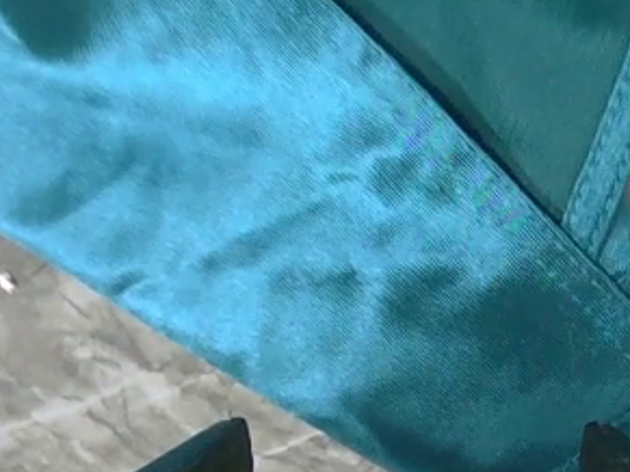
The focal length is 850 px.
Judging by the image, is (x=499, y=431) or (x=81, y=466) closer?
(x=499, y=431)

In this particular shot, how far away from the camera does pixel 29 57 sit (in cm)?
18.6

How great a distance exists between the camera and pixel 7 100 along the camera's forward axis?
7.51 inches

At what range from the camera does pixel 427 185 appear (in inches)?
6.08

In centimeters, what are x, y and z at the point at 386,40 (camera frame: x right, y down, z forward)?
(1.3, -3.4, 15.3)

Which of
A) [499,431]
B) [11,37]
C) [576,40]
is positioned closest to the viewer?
[576,40]

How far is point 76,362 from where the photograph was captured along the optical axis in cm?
22.4

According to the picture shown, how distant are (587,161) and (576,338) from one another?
0.108 feet

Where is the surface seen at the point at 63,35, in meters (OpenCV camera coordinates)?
(-0.048, -0.038, 0.179)

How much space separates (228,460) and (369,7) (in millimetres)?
80

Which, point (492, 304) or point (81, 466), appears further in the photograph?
point (81, 466)

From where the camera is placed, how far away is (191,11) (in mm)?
165

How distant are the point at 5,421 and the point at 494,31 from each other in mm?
172

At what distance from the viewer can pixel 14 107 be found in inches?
7.50

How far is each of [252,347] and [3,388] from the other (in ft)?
0.300

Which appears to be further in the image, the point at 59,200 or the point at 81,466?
the point at 81,466

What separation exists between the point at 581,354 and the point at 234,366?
0.242 feet

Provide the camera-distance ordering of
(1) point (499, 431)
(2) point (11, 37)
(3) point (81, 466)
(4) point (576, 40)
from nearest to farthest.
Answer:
(4) point (576, 40) → (1) point (499, 431) → (2) point (11, 37) → (3) point (81, 466)

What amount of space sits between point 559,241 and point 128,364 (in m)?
0.119

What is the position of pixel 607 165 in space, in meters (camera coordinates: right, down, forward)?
(0.050, -0.012, 0.141)

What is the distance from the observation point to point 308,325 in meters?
0.175

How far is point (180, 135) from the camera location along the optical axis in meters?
0.178

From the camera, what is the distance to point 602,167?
0.142 m
